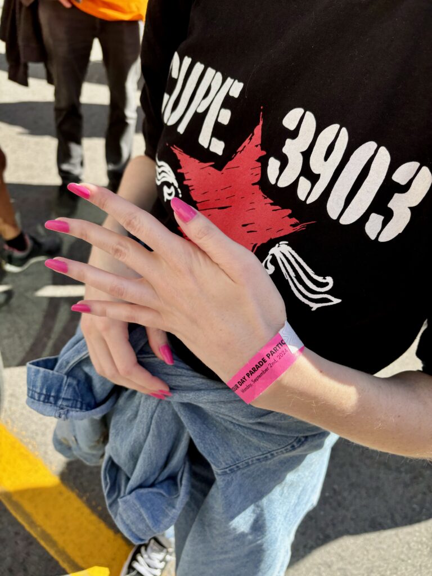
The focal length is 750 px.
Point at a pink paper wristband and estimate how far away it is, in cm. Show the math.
Position in the image: (267, 364)
Edge pixels: (237, 395), (296, 334)
Span in the image = sqrt((296 - 237)^2 + (395 - 334)^2) = 85 px
True span: about 6.2 cm
Depth = focal length * true span / span in the image = 750 * 6.2 / 85 = 54.7 cm
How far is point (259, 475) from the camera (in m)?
0.68
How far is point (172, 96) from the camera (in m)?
0.67
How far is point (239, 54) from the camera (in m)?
0.61
